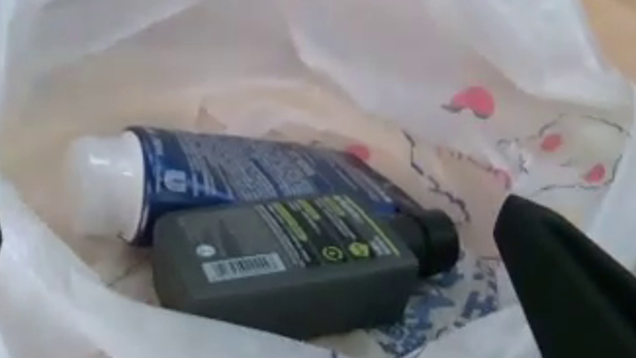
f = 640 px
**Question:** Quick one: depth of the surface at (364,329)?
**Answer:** roughly 10.9 inches

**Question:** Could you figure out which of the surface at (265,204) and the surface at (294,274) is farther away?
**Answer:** the surface at (265,204)

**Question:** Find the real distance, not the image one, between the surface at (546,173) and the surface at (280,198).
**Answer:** roughly 4.9 inches

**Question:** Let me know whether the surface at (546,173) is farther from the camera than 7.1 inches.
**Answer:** yes

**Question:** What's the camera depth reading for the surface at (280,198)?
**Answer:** roughly 11.7 inches

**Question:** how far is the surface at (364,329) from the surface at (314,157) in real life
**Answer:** roughly 4.8 inches

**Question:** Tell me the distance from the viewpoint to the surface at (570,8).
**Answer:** roughly 14.1 inches

